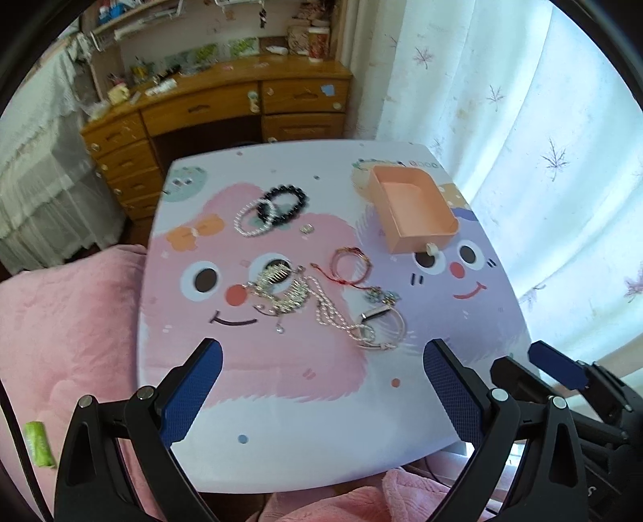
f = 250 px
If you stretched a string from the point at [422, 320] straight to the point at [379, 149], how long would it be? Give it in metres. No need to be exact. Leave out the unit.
0.43

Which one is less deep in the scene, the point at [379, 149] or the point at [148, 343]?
point at [148, 343]

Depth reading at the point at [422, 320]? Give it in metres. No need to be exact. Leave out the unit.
0.34

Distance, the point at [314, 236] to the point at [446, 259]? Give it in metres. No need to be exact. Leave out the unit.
0.24

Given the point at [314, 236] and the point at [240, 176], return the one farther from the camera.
point at [240, 176]

